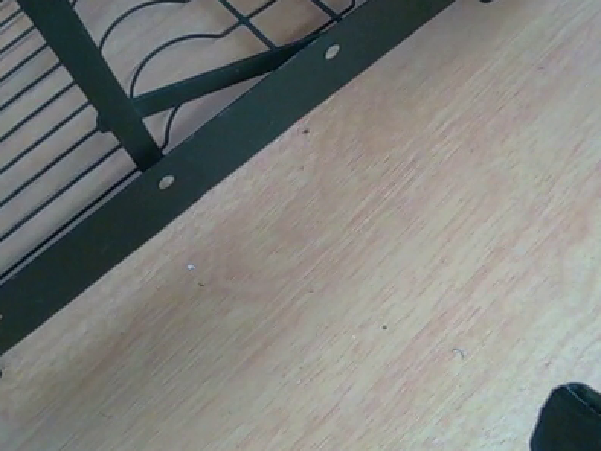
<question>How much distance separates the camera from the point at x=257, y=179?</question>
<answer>31.8 centimeters</answer>
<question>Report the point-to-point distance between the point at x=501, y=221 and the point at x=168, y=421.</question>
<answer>18.7 centimeters</answer>
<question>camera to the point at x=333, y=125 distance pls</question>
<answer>32.4 centimeters</answer>
